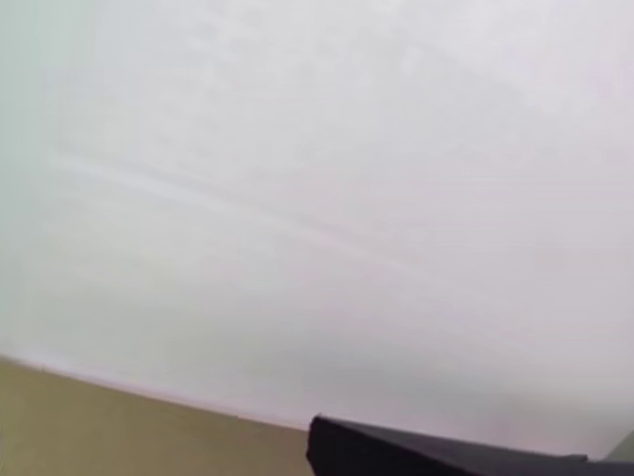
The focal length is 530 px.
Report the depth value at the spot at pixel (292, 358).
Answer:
around 0.607 m
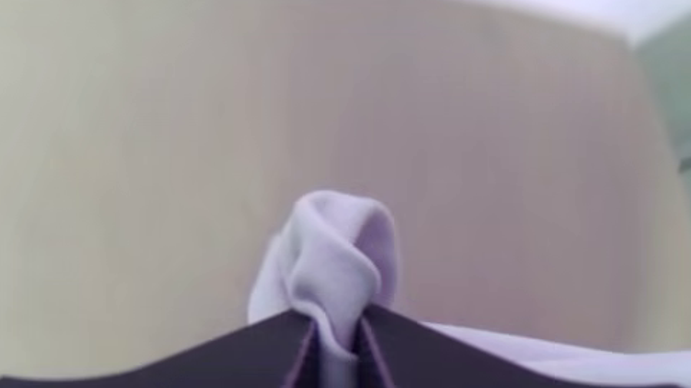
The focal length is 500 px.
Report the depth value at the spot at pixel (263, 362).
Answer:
around 0.063 m
